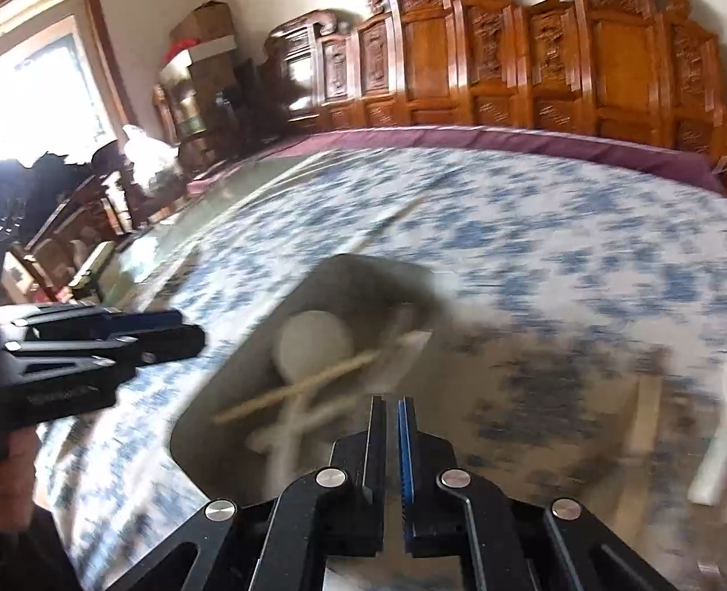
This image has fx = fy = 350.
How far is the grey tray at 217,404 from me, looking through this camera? 0.227 m
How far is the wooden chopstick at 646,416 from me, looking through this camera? 0.166 m
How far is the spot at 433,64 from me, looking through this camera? 1.107 m
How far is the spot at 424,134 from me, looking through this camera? 1.111 m
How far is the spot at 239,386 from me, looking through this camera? 0.241 m
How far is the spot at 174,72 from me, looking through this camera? 1.472 m
